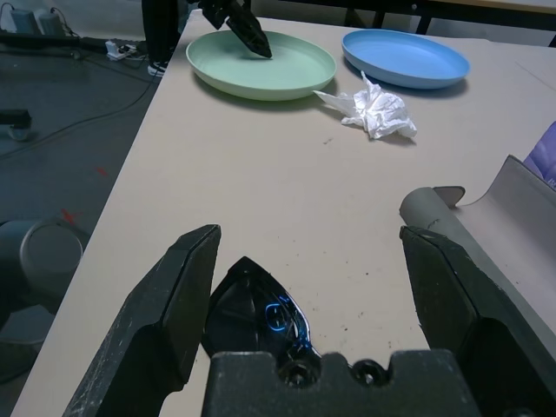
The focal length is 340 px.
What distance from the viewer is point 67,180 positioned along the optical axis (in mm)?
1369

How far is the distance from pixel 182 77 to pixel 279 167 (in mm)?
188

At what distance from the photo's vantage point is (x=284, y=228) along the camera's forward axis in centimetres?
24.4

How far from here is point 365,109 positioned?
370mm

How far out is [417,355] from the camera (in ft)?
0.200

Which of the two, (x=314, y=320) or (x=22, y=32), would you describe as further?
(x=22, y=32)

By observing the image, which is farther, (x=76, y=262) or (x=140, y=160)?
(x=76, y=262)

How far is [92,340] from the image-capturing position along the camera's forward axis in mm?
170

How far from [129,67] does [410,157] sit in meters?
2.300

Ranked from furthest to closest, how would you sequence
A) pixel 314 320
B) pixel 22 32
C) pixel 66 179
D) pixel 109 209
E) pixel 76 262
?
pixel 22 32
pixel 66 179
pixel 76 262
pixel 109 209
pixel 314 320

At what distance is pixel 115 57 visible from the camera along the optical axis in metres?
2.145

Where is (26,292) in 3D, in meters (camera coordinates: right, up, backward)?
(-0.247, -0.084, -0.330)

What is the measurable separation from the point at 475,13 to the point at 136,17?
2022 mm

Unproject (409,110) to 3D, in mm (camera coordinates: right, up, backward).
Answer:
(160, 117, -412)

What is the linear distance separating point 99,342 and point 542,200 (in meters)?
0.298

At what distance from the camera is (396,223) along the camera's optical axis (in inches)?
10.40

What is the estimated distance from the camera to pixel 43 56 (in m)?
2.166

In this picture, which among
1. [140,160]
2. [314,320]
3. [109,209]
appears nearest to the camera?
[314,320]

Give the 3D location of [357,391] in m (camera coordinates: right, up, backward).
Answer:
(0.013, -0.030, -0.055)

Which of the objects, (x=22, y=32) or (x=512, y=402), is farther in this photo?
(x=22, y=32)

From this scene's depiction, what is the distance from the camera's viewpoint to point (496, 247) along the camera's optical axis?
0.842ft

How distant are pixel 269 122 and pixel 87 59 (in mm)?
2389

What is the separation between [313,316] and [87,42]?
2.591 meters
